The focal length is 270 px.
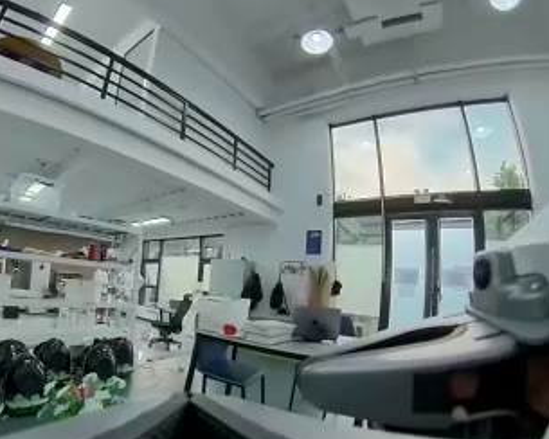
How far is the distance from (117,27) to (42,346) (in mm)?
5135

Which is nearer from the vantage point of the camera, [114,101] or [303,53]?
[114,101]

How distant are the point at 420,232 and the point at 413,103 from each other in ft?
7.681

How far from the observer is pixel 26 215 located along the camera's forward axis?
6.117 feet

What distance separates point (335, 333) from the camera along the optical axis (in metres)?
1.652

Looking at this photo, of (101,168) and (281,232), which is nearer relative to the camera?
(101,168)

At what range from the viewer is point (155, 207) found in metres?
5.128

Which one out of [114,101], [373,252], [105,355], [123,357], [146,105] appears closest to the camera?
[105,355]

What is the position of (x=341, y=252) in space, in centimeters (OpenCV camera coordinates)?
(124.2, 59.5, 519.5)

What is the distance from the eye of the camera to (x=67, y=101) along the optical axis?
77.68 inches

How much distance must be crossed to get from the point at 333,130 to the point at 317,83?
3.263 ft

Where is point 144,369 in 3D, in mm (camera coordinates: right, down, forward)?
(-1351, 1660, 2454)

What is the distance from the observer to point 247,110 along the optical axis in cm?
548.5

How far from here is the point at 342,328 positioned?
7.916 feet

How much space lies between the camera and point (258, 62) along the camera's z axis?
5513 millimetres

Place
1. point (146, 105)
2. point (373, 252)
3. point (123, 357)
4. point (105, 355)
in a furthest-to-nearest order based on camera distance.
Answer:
point (373, 252)
point (146, 105)
point (123, 357)
point (105, 355)

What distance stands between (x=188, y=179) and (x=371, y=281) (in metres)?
3.553

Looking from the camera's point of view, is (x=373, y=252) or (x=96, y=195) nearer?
(x=96, y=195)

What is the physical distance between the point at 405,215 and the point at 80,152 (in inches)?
201.14

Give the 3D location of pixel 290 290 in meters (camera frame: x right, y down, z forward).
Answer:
(0.322, 1.263, 4.898)

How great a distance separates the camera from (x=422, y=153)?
5007 mm

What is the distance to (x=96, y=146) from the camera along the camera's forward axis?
2.349 meters

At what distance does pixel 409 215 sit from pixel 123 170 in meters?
4.651
